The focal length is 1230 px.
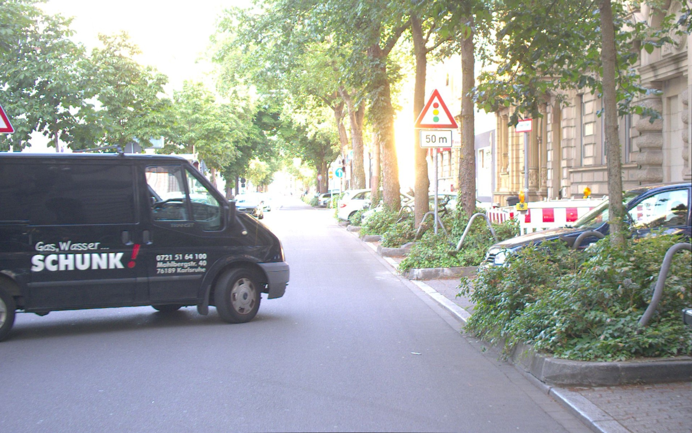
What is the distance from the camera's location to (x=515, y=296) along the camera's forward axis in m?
11.8

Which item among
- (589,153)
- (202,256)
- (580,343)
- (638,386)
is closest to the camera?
(638,386)

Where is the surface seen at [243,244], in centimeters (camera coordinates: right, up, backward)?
(-114, -36, -1412)

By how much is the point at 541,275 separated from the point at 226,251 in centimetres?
389

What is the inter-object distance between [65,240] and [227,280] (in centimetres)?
216

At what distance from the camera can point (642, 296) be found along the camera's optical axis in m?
10.2

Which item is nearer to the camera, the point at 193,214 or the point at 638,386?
the point at 638,386

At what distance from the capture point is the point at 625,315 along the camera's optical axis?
10.4 metres

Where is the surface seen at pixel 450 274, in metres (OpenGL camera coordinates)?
(1.80, -1.03, -20.73)

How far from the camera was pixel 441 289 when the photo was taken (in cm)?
1959

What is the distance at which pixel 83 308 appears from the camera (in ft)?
43.0

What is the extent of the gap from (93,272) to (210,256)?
1.44 meters

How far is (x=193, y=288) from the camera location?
13.8 metres

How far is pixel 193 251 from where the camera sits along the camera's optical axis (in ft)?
45.1

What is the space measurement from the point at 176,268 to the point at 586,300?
197 inches

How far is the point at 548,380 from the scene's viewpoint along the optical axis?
32.2 ft

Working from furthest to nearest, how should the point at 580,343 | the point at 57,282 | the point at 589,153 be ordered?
the point at 589,153, the point at 57,282, the point at 580,343

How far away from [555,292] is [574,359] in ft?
7.98

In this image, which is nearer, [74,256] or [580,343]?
[580,343]

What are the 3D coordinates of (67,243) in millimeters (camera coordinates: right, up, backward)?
(-2893, -320, -12941)

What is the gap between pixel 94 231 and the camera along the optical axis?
43.4 feet

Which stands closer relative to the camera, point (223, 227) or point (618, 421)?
point (618, 421)

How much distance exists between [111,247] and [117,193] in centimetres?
59
